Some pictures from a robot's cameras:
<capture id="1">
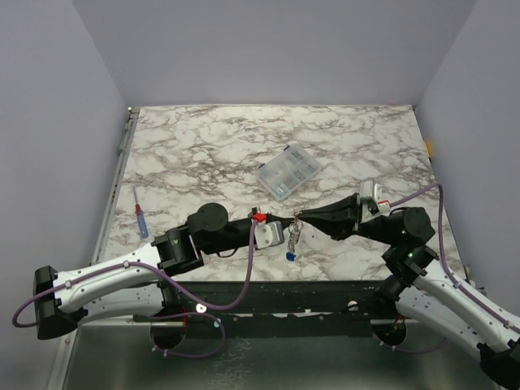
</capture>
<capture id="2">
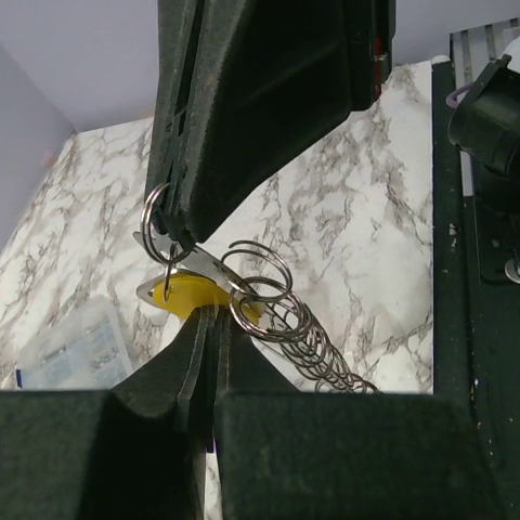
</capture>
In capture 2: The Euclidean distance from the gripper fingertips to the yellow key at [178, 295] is 2 centimetres.
